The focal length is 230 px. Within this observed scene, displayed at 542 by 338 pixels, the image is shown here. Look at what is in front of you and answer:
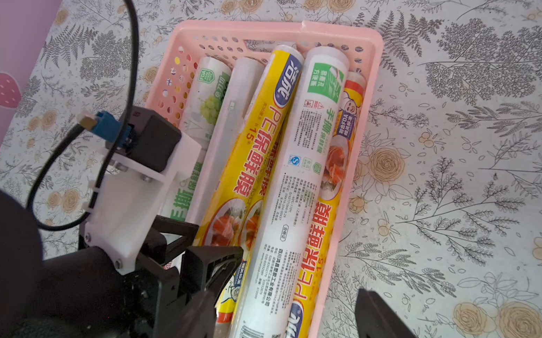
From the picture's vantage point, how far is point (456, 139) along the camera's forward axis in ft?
0.83

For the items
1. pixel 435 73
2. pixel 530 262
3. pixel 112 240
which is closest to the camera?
pixel 112 240

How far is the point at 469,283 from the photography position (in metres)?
0.22

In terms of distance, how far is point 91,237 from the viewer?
165mm

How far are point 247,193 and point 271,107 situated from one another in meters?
0.09

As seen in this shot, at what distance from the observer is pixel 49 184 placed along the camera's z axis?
438 millimetres

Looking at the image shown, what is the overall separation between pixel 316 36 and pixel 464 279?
278mm

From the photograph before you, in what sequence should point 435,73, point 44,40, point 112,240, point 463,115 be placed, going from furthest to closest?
point 44,40, point 435,73, point 463,115, point 112,240

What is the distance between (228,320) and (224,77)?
11.25 inches

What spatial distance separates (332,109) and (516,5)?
26.6 centimetres

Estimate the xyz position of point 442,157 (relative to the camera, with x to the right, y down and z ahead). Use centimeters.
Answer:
(19.4, -1.2, 25.5)

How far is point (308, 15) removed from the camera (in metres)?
0.36

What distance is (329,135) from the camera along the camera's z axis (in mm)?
238

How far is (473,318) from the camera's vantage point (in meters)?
0.21

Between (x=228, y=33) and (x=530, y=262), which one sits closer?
(x=530, y=262)

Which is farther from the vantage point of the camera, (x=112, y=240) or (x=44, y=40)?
(x=44, y=40)

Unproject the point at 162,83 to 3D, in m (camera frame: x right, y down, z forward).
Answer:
(-0.136, -0.101, 0.308)

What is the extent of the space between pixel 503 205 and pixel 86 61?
70.3 centimetres

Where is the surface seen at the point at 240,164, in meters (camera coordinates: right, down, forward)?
(-0.031, -0.005, 0.250)

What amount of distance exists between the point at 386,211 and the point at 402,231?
26 mm

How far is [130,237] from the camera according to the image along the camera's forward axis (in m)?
0.16

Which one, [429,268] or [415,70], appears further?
[415,70]

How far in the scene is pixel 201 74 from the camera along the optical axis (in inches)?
12.89
